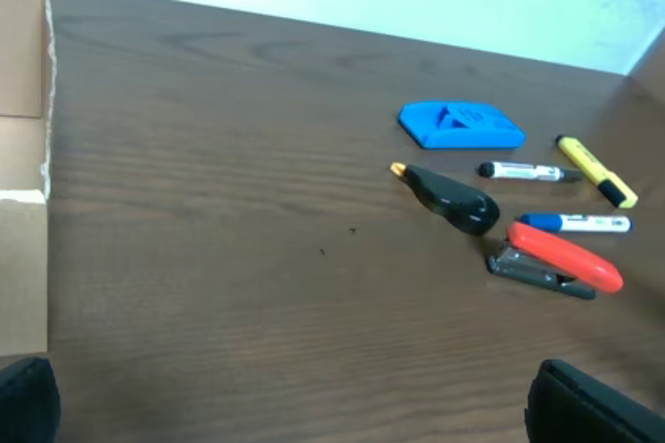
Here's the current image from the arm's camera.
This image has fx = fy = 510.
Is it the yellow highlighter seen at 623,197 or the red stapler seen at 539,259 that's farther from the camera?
The yellow highlighter.

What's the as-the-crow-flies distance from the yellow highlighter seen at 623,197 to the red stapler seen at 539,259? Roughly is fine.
About 23 centimeters.

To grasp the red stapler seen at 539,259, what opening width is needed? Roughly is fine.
About 4 centimeters.

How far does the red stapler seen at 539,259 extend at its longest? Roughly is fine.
About 9 centimeters.

